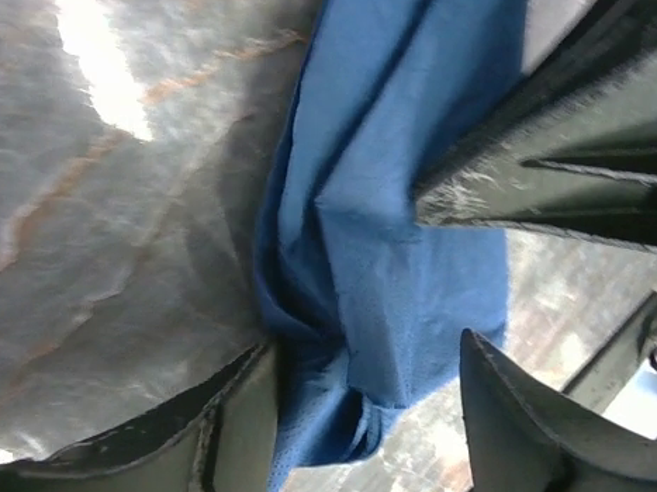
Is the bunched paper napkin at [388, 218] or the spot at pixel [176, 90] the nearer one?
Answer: the spot at pixel [176, 90]
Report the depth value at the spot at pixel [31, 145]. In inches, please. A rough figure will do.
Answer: approx. 4in
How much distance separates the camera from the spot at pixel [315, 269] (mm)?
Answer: approx. 148mm
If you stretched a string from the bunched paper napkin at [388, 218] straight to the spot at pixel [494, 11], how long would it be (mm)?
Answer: approx. 63mm
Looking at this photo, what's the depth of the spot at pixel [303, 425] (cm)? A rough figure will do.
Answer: approx. 15cm
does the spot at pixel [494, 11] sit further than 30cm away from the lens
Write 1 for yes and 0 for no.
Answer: 0
